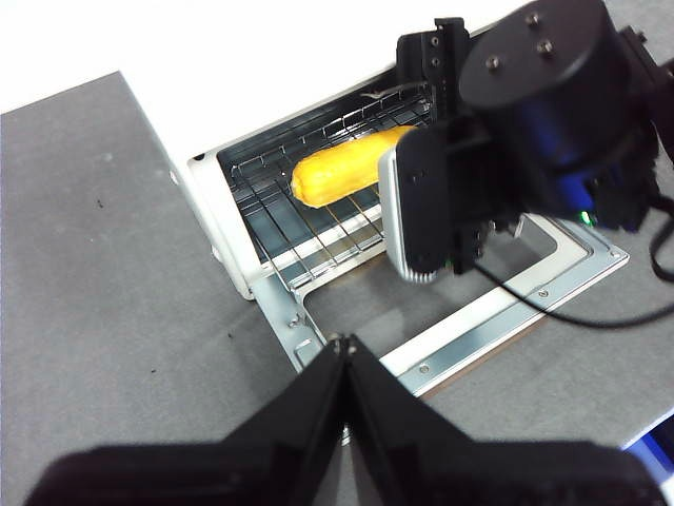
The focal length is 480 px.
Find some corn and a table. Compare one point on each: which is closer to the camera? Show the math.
Corn: at (342, 174), depth ≈ 38.1 cm
Table: at (96, 265), depth ≈ 51.1 cm
Comparison: 38.1 < 51.1
Closer: corn
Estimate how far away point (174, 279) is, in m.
0.490
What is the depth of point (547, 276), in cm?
40.1
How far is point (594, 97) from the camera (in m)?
0.184
